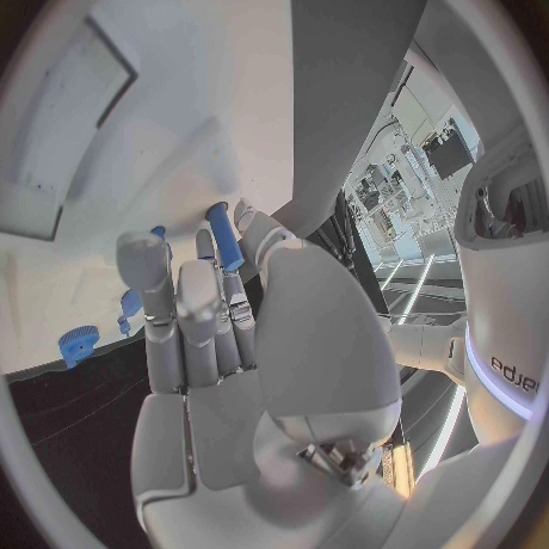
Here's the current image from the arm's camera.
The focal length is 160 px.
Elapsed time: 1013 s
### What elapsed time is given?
The elapsed time given is 1013 seconds.

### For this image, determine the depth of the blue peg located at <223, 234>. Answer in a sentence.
The z-distance from the camera to the blue peg located at <223, 234> is 4.6 inches.

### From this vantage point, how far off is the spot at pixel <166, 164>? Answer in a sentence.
The camera is separated from the spot at pixel <166, 164> by 2.6 inches.

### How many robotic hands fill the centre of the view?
There is one robotic hand in the centre of the view.

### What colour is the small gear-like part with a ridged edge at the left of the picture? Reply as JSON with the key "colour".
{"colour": "blue"}

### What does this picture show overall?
A fisheye view of a grey robotic hand reaching towards small parts on a pale surface, with another part of a robot and a bright workspace in the background.

